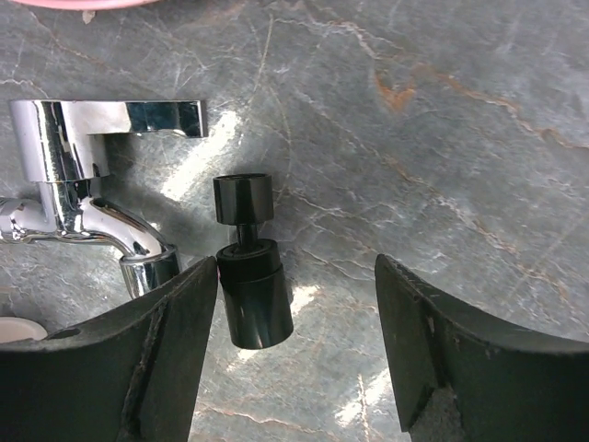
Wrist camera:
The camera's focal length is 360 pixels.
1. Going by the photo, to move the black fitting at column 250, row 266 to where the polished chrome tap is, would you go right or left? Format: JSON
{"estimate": "left"}
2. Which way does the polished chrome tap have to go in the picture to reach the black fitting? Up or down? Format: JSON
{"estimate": "down"}
